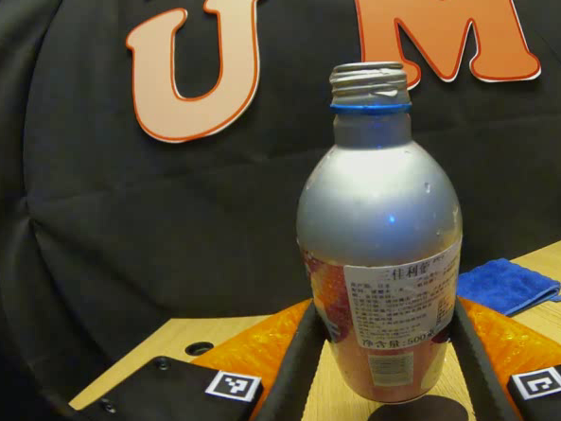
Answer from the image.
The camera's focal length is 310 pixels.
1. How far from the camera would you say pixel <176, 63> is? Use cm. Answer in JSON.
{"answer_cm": 40.6}
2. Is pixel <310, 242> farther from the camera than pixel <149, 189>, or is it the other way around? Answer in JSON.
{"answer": "pixel <149, 189>"}
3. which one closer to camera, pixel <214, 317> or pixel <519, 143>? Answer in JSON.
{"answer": "pixel <519, 143>"}
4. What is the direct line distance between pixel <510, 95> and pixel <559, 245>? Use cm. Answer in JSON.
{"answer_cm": 34.3}
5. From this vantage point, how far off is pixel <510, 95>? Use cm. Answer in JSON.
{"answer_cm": 33.3}
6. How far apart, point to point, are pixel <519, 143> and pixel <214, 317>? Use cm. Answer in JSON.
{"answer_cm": 63.4}
